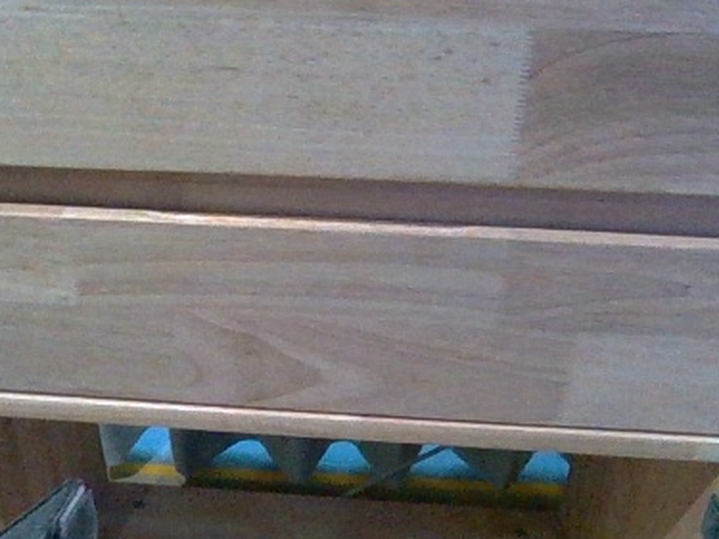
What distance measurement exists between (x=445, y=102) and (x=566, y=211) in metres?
0.09

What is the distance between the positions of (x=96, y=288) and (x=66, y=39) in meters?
0.14

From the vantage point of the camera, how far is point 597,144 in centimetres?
40.2

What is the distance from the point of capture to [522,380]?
0.47 m

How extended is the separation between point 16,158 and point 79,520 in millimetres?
376

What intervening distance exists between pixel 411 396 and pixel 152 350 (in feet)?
0.54

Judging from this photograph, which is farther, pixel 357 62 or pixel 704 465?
pixel 704 465

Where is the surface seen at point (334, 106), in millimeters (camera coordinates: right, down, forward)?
(-13, -82, 400)

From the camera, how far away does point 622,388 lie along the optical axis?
0.47 meters

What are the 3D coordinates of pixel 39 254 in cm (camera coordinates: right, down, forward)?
(-18.9, -0.9, 44.7)

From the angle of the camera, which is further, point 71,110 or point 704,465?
point 704,465

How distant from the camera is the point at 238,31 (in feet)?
1.26

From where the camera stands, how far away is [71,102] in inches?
15.97

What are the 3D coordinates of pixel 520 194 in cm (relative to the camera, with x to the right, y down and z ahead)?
(8.6, -3.9, 42.3)

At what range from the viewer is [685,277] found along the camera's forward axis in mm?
434

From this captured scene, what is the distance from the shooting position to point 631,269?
0.43 meters

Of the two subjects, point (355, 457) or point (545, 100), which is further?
point (355, 457)

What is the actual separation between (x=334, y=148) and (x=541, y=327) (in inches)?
6.27

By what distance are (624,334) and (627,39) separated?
0.17 meters

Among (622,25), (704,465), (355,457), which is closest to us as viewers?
(622,25)

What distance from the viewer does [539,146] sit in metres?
0.40

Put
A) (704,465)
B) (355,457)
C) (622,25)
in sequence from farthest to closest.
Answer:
(355,457) > (704,465) > (622,25)

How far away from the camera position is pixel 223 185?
1.408 ft
